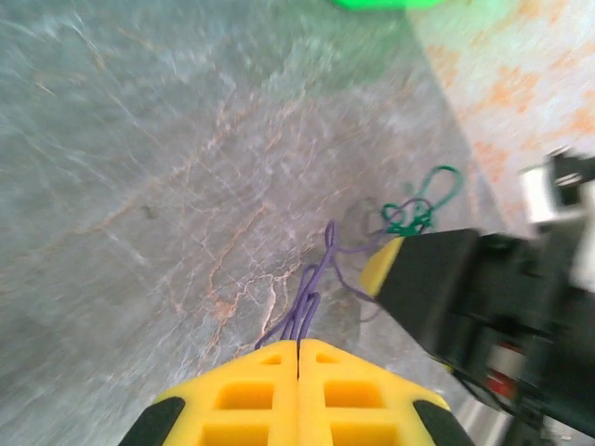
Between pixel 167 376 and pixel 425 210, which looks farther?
pixel 425 210

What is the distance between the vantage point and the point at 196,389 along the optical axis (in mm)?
67

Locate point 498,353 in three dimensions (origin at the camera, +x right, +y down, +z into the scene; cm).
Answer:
(7.6, 4.8, 13.4)

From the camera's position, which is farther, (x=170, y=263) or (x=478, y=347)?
(x=170, y=263)

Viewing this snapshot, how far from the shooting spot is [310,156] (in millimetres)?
256

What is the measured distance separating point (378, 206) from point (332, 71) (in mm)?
117

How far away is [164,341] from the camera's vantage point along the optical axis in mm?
169

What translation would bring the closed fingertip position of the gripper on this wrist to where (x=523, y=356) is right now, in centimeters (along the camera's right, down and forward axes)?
(7.9, 1.2, 3.3)

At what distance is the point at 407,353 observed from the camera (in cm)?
26.1

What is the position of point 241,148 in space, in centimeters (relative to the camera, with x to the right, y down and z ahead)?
(-3.2, -4.6, 22.3)

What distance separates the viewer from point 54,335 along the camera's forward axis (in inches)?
5.74

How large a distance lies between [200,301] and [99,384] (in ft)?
0.181

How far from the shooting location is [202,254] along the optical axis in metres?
0.191

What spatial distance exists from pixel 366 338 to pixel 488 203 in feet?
0.804

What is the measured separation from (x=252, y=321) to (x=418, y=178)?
0.209m

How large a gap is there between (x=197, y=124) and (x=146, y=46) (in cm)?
5.1

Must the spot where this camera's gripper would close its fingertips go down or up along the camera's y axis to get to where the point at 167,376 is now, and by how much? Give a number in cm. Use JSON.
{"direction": "down", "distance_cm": 3.5}

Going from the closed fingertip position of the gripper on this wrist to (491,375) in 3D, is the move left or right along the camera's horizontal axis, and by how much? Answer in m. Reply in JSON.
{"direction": "right", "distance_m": 0.071}

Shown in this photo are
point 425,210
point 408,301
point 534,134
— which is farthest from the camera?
point 534,134

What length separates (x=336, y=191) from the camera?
0.262m

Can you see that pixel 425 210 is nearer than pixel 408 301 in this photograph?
No

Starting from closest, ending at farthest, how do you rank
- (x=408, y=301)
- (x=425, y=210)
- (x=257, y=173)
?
(x=408, y=301), (x=257, y=173), (x=425, y=210)

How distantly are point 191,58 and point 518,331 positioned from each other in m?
0.218

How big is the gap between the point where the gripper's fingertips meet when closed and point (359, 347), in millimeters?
156

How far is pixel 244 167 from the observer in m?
0.221

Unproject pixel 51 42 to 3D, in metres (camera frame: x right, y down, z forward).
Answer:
(-0.116, -0.087, 0.174)

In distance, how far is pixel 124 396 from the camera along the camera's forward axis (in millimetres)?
154
